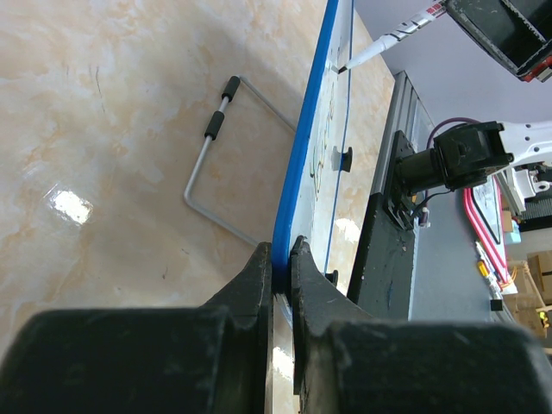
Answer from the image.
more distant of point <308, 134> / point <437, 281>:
point <437, 281>
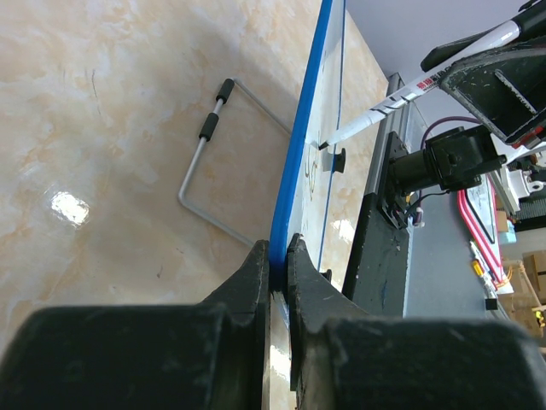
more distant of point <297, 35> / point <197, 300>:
point <297, 35>
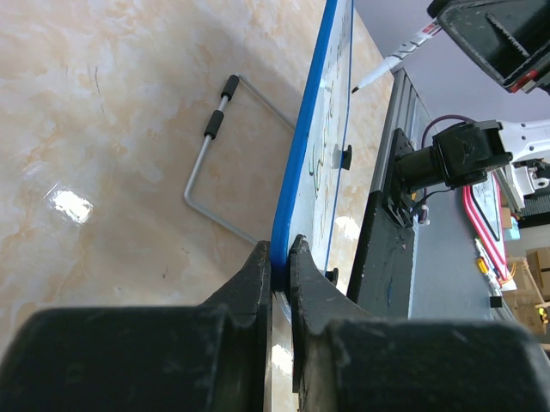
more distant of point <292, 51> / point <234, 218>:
point <292, 51>
